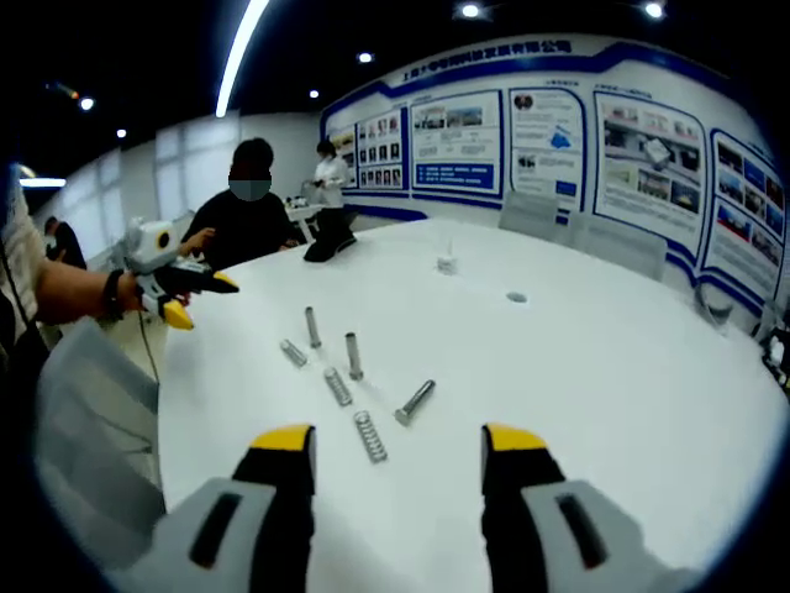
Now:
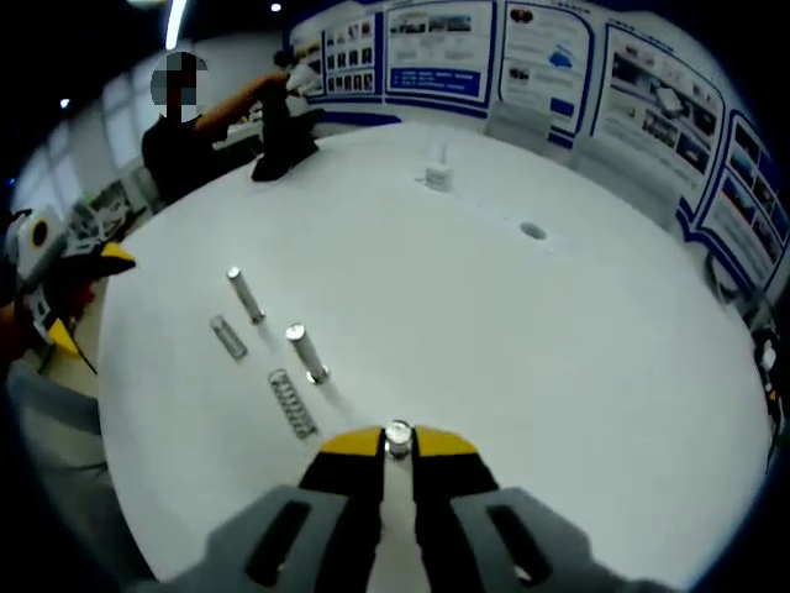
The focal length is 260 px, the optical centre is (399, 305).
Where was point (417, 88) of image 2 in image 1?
[440, 183]
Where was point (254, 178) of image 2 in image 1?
[306, 259]
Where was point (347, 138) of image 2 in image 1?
[378, 234]
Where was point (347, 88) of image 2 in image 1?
[378, 182]
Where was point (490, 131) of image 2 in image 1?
[504, 222]
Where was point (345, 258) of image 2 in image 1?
[377, 316]
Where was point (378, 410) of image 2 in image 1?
[393, 393]
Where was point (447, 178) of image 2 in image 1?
[453, 265]
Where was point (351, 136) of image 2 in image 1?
[381, 232]
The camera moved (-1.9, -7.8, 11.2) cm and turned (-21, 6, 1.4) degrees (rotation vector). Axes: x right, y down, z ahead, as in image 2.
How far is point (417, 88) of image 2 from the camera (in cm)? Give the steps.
Match in image 1: (440, 183)
Lens distortion: too large to triangulate
Depth ≈ 179.8 cm
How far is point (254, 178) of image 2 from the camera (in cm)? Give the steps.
Match in image 1: (306, 259)
Lens distortion: too large to triangulate
Depth ≈ 43.1 cm
